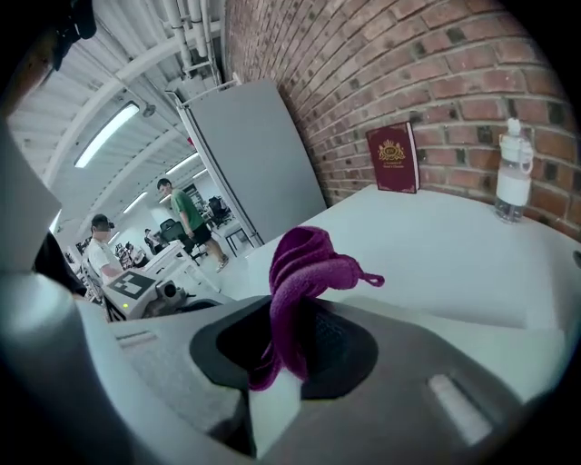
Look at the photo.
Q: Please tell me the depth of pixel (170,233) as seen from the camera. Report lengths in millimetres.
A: 2279 millimetres
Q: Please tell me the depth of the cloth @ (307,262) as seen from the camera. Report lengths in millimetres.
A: 97 millimetres
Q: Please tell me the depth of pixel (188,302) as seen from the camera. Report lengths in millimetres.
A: 154 millimetres
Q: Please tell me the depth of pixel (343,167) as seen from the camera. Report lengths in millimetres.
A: 653 millimetres
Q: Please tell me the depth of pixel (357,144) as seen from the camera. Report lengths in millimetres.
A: 495 millimetres
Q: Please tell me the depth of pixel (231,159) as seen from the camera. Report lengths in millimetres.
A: 653 millimetres
